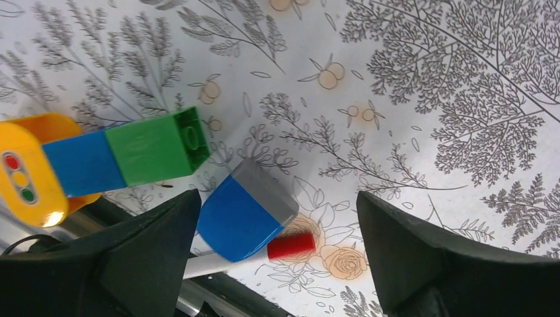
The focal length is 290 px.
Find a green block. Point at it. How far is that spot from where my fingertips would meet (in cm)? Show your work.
Where the fingertips would meet: pixel (277, 197), depth: about 14.9 cm
Green block: pixel (158, 145), depth: about 14.1 cm
Ahead = object depth - fingertip depth = 14.1 - 14.9 = -0.8 cm
Right of the fingertips: about -5.9 cm
Down from the fingertips: about -2.7 cm
Straight-line distance = sqrt(ahead^2 + right^2 + down^2) = sqrt((-0.8)^2 + (-5.9)^2 + (-2.7)^2) = 6.5 cm
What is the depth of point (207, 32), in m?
0.153
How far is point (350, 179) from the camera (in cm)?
17.3
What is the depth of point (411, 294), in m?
0.087
